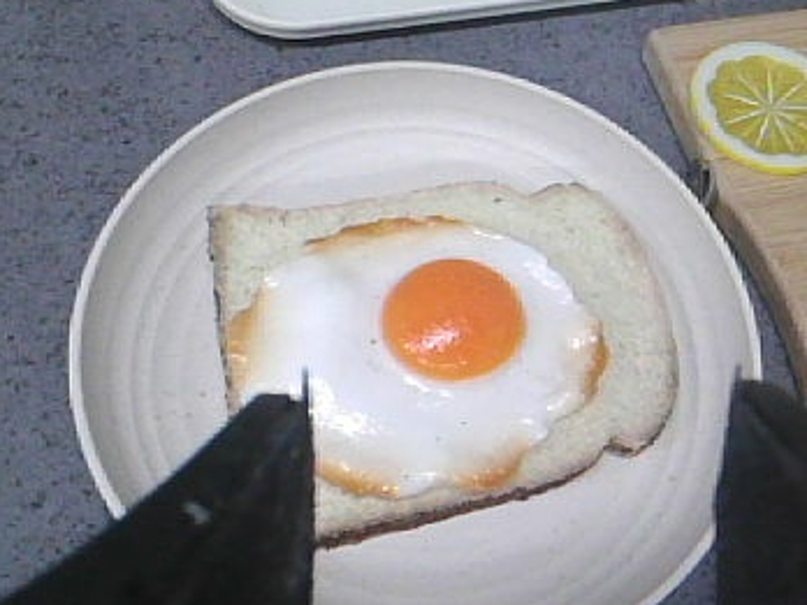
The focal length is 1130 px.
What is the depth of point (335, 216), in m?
0.354
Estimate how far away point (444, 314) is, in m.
0.332
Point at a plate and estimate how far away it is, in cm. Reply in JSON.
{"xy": [497, 592], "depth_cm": 31.2}
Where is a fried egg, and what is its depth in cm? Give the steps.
Position in the image: (441, 339)
Endpoints: (309, 243), (521, 455)
Size in pixels = sqrt((521 - 309)^2 + (455 - 243)^2) = 300 px
Real size: about 8.8 cm
Depth = focal length * real size / size in pixels = 1130 * 8.8 / 300 = 33.1 cm
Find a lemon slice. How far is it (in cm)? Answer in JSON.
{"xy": [771, 107], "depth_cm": 41.0}
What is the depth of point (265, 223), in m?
0.348
